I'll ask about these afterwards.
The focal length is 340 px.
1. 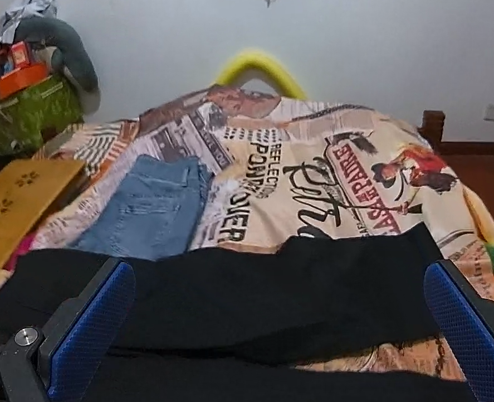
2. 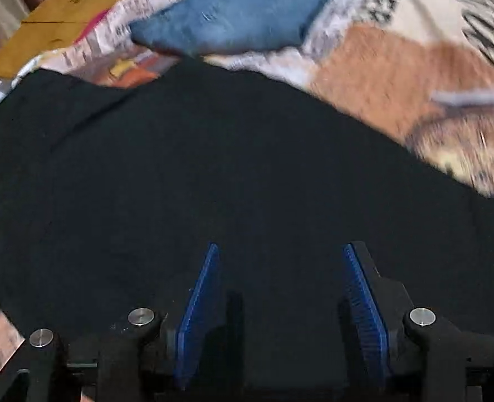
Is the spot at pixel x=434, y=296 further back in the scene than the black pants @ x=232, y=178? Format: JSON {"value": false}
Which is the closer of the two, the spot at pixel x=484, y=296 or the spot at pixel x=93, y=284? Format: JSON {"value": "spot at pixel x=484, y=296"}
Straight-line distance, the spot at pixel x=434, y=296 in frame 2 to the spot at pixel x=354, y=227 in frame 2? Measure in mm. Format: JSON {"value_mm": 58}
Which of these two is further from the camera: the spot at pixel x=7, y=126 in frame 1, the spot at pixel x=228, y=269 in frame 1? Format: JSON {"value": "spot at pixel x=7, y=126 in frame 1"}
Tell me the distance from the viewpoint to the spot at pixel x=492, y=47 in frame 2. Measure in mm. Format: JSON {"value_mm": 256}
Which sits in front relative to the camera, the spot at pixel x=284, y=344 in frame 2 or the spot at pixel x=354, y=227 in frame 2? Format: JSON {"value": "spot at pixel x=284, y=344 in frame 2"}
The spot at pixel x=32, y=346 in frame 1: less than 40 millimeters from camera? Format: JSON {"value": false}
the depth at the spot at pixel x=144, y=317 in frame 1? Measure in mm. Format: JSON {"value_mm": 360}
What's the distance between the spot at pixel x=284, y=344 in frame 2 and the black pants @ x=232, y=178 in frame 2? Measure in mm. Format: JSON {"value_mm": 101}
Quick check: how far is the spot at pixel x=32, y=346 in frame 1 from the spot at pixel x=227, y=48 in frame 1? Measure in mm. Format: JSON {"value_mm": 1612}
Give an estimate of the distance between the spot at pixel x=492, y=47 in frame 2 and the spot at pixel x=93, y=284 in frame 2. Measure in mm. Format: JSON {"value_mm": 396}
